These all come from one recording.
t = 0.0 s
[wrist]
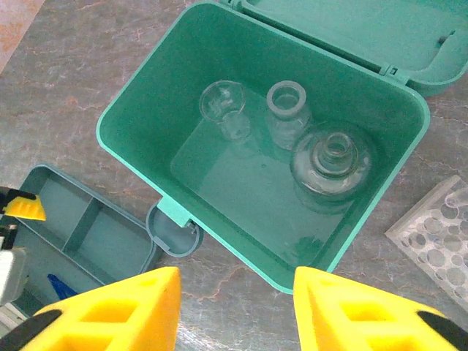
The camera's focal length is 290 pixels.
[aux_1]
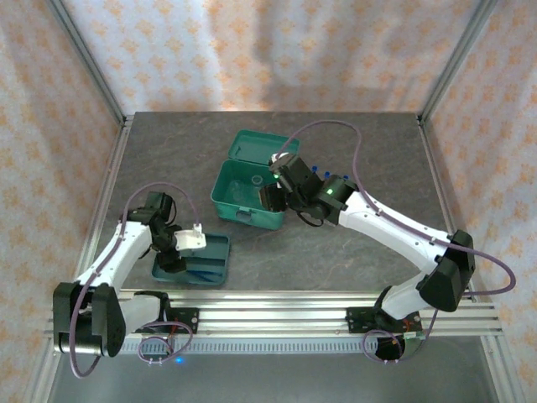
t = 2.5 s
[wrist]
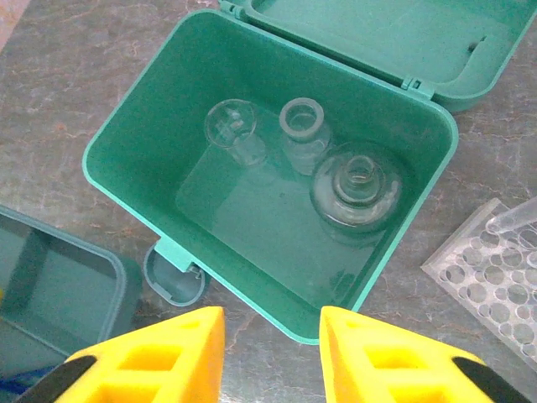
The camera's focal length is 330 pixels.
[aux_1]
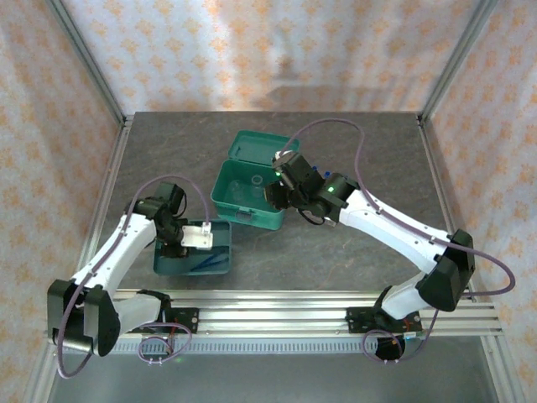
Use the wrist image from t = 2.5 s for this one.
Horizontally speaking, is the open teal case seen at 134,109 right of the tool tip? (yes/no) no
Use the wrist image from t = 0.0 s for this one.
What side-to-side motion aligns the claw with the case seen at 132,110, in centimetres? left: 9.5 cm
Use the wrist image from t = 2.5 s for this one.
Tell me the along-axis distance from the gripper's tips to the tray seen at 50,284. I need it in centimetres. roughly 19.7 cm
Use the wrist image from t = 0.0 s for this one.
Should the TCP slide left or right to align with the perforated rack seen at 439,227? right
